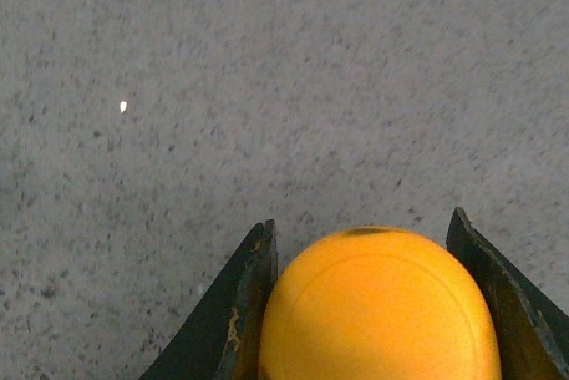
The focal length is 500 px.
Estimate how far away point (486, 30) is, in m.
0.294
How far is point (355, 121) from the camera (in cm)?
24.0
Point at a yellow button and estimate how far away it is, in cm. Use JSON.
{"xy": [379, 329], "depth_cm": 7.4}
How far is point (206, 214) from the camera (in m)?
0.200
